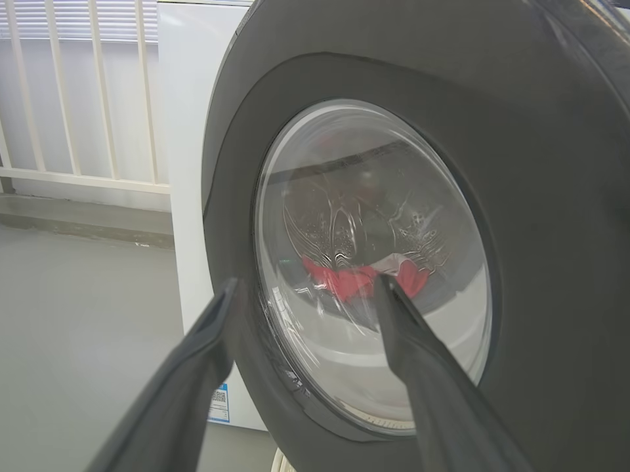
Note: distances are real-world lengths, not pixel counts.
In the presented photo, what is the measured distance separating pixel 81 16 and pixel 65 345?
3.947 feet

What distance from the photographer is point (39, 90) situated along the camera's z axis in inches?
52.80

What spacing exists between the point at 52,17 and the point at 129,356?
1.330 metres

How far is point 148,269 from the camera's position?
1.277 metres

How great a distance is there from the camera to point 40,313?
96.9 centimetres

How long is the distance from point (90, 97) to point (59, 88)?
132 mm

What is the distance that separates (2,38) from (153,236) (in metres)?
0.996

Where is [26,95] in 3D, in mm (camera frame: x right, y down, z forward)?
(-1222, -600, 1346)

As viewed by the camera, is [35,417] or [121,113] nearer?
[35,417]

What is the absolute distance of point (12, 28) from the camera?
1.247 m

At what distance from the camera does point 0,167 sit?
4.909ft

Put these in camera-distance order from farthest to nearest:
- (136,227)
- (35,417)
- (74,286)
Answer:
(136,227) > (74,286) > (35,417)

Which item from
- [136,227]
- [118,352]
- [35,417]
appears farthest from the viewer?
[136,227]

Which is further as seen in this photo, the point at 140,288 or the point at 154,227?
the point at 154,227

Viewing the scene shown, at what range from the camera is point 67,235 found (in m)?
1.494

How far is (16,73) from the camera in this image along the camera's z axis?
132.4 cm

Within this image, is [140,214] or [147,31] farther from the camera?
[140,214]

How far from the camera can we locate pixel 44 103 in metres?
1.361

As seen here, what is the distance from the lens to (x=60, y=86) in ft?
4.294

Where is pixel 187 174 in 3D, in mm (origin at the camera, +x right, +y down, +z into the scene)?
(-174, -83, 445)

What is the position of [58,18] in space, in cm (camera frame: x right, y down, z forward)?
(-98.1, -83.6, 121.9)

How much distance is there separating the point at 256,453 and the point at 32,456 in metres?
0.416

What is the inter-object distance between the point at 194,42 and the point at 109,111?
1208mm
